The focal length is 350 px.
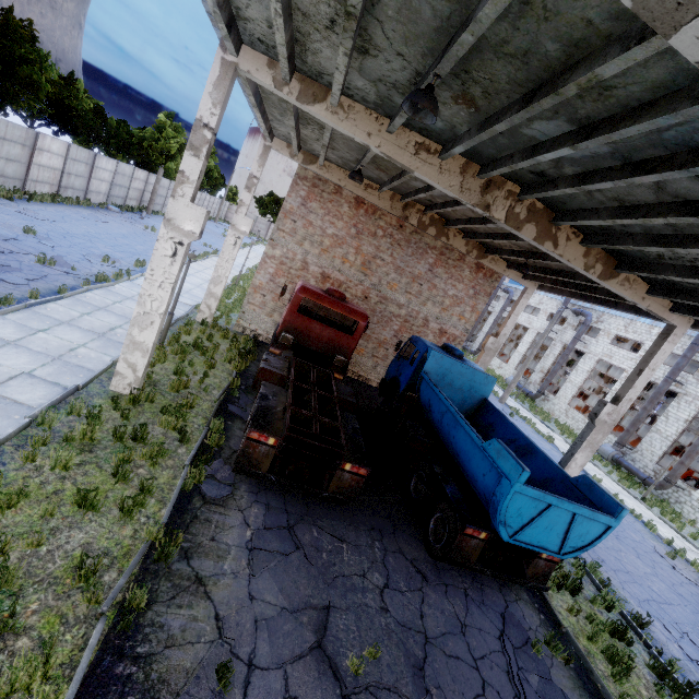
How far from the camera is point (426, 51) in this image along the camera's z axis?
4.77m

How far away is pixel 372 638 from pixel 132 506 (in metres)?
4.56

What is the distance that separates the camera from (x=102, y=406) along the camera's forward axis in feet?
24.1

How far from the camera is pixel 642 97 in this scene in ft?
13.2

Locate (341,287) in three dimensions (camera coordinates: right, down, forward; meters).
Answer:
(-0.38, -2.85, 16.12)

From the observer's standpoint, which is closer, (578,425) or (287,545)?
(287,545)

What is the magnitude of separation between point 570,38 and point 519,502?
7.13 metres

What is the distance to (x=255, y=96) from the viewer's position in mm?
8812

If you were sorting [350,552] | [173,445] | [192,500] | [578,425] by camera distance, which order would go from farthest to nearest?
[578,425], [173,445], [350,552], [192,500]

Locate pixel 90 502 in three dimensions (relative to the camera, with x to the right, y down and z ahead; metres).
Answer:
(-4.09, 2.42, 5.51)

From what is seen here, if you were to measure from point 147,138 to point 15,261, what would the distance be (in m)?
35.3

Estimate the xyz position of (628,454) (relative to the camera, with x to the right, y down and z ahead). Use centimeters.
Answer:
(2133, 806, 2672)

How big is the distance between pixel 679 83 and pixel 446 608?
8841 mm

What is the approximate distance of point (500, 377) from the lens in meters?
41.2

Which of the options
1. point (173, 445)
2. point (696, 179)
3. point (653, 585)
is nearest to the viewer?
point (696, 179)

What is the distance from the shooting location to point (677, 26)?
7.43ft

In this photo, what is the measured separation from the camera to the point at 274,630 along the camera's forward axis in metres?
5.23

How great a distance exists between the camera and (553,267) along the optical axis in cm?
1281

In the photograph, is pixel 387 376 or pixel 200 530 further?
pixel 387 376

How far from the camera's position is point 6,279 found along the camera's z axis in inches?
428

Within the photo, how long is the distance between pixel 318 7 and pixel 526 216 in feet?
19.9

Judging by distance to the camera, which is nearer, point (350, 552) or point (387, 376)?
point (350, 552)

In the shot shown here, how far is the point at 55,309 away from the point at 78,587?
9.21 metres
